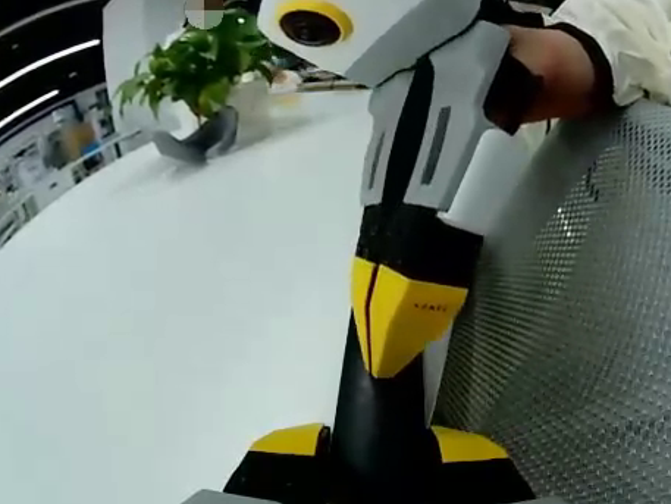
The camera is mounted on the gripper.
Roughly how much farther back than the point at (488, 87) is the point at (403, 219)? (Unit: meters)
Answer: 0.029 m
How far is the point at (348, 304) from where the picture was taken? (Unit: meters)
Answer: 0.190 m
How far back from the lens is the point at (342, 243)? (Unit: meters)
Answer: 0.247 m
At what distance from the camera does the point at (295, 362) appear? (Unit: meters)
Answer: 0.159 m
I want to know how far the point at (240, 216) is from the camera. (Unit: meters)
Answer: 0.311 m
